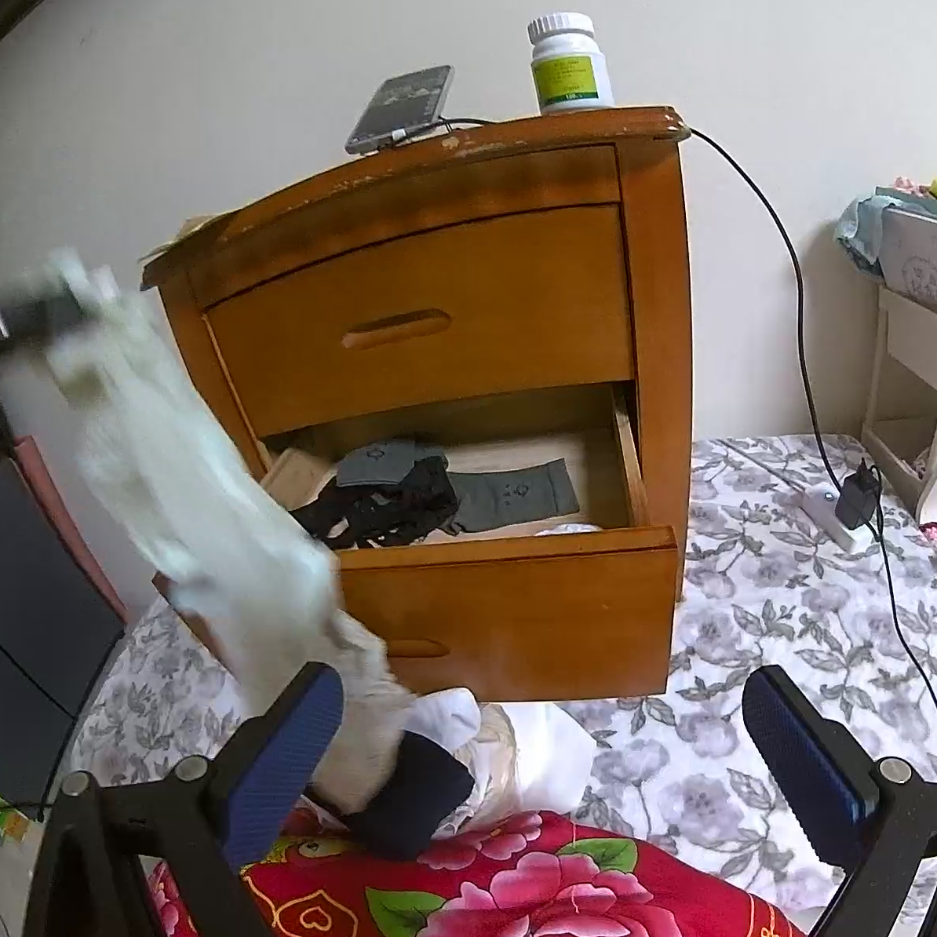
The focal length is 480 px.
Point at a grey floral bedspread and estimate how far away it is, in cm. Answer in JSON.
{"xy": [771, 592], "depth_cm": 52.1}
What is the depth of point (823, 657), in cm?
44.0
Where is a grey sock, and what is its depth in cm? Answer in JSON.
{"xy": [531, 493], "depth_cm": 44.7}
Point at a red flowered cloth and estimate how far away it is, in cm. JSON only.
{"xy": [536, 900], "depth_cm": 19.7}
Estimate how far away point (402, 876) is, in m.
0.208
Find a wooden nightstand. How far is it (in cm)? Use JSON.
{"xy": [488, 291], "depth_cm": 34.3}
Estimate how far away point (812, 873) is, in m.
0.278
